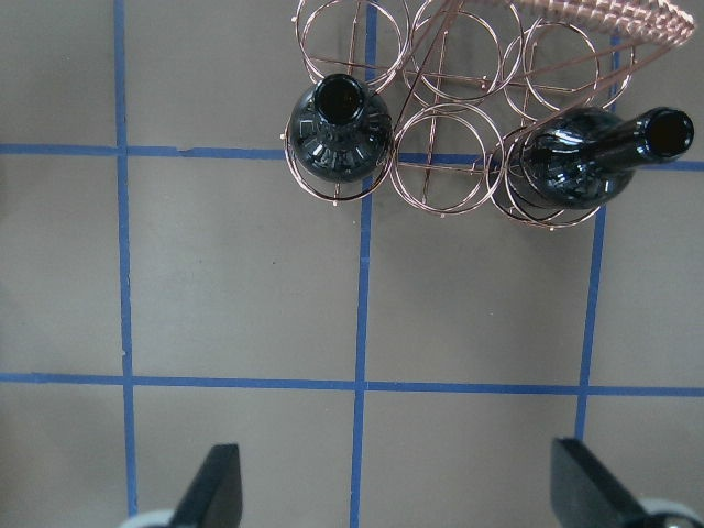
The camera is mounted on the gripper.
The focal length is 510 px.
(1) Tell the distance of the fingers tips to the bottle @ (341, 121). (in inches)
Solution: 6.3 in
